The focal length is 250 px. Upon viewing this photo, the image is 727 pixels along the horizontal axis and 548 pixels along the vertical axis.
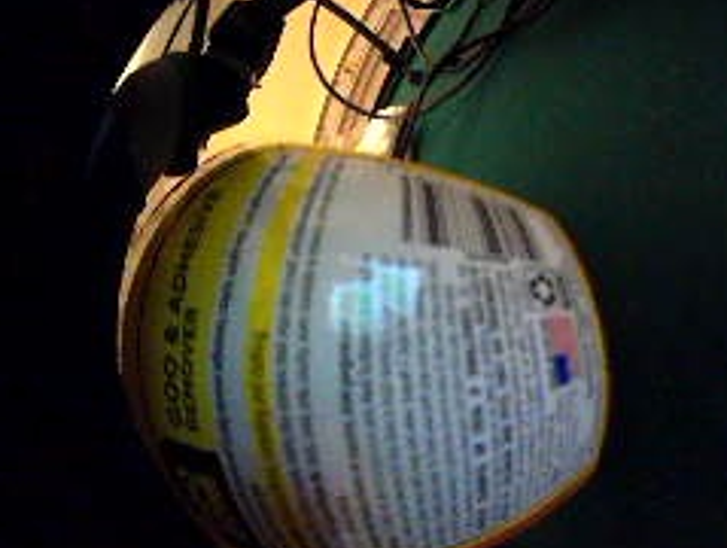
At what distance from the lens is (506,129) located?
0.108m

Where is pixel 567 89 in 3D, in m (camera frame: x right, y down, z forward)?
(0.082, -0.086, 0.063)

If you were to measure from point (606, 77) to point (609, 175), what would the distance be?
0.048m

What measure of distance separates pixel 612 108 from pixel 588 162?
0.026m

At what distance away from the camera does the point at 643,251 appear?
3.6 centimetres

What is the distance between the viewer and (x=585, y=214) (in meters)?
0.058

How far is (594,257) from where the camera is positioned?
54mm

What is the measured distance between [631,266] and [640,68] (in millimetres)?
79

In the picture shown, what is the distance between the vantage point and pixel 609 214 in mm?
48

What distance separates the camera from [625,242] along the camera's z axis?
0.042 m

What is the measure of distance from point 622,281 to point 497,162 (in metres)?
0.098

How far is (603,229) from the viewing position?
0.050 meters

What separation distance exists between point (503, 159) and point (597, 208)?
0.070 metres

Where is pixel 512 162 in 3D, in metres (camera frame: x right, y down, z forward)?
(0.072, -0.058, 0.101)

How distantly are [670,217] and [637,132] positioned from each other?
3.4 centimetres

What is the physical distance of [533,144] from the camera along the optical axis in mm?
85

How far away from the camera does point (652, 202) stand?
0.105ft

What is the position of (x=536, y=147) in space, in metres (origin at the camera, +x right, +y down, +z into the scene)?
(0.074, -0.059, 0.083)
